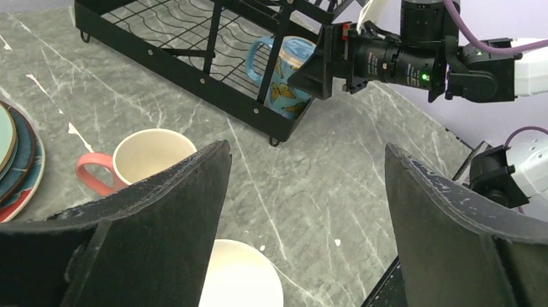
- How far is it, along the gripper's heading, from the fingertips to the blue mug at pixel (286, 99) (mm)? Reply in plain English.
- About 290 millimeters.
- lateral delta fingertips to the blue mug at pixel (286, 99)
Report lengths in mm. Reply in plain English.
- About 51 millimeters to the left.
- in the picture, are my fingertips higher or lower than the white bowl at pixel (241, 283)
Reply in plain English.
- In the picture, the fingertips appear higher than the white bowl at pixel (241, 283).
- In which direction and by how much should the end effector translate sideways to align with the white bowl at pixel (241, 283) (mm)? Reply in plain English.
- Roughly 76 millimeters to the left for the white bowl at pixel (241, 283).
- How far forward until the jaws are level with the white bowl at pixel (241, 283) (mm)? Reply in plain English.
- It's 13 millimeters.
